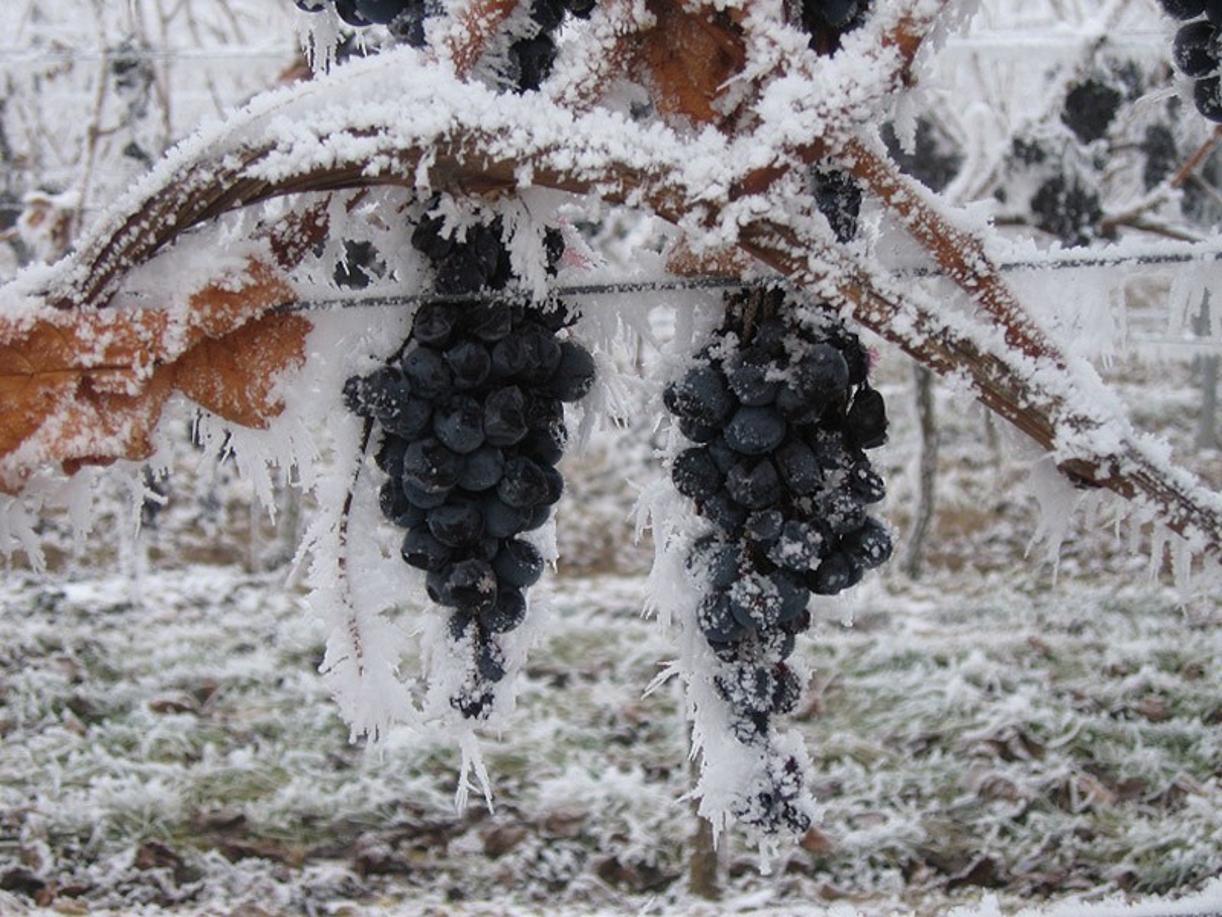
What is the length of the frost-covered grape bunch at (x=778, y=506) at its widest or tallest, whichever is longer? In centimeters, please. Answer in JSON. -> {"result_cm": 16.8}
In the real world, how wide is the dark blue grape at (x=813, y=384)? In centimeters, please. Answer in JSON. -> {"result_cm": 1.6}
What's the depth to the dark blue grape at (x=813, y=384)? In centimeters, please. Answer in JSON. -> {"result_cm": 42.0}
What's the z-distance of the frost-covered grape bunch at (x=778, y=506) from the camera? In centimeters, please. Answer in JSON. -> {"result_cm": 43.9}
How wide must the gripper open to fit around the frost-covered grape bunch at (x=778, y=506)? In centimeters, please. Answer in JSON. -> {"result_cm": 6.8}
